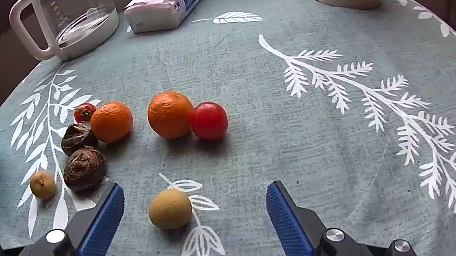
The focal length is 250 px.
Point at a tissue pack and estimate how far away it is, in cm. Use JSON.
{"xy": [164, 5], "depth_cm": 34.2}
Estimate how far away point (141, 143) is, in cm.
21.8
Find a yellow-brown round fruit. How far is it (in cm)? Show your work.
Location: (171, 208)
Endpoints: (148, 214), (191, 204)
Apparent size = √((191 − 148)² + (214 − 204)²) = 44 px
Real size ≈ 2.7 cm
Depth = focal length × real size / apparent size = 250 × 2.7 / 44 = 15.3 cm
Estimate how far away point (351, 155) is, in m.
0.146
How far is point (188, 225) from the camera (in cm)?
15.2
